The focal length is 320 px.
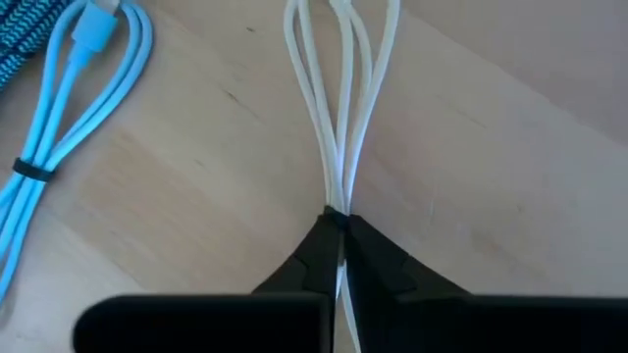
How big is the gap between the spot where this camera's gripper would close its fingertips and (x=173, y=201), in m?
0.060

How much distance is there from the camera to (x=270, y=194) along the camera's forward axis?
10.7cm

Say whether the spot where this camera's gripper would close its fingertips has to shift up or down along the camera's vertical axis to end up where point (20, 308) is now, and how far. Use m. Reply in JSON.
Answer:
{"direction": "down", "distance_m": 0.033}

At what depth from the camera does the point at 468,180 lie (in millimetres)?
98

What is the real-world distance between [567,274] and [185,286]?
0.123m

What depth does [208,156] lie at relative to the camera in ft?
0.362

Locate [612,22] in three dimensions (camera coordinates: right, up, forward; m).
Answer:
(0.087, 0.045, 0.092)

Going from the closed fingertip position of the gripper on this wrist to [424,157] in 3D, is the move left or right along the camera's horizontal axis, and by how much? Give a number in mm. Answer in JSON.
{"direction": "right", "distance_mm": 25}

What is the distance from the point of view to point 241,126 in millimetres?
108

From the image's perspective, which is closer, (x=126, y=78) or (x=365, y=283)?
(x=365, y=283)

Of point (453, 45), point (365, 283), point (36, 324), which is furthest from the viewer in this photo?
point (36, 324)

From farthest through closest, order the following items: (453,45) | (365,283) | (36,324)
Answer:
1. (36,324)
2. (453,45)
3. (365,283)

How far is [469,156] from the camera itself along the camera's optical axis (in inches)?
3.86

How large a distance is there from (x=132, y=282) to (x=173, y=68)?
0.079 m

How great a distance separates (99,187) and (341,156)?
90 millimetres

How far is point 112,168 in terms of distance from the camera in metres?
0.116

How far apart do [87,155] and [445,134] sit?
0.415 feet

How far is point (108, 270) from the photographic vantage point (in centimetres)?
11.7

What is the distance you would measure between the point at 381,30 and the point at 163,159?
0.086 meters

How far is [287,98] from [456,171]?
5.8 cm

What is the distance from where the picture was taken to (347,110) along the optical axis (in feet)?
0.338

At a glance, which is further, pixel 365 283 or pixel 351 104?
pixel 351 104

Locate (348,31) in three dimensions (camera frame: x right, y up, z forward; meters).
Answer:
(0.012, 0.047, 0.104)

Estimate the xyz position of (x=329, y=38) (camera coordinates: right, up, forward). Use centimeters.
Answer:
(0.6, 4.5, 10.4)

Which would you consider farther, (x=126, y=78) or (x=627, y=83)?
(x=126, y=78)

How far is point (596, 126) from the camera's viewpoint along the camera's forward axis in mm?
93

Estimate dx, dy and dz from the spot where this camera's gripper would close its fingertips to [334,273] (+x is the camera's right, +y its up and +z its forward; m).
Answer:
(-0.006, -0.002, -0.041)
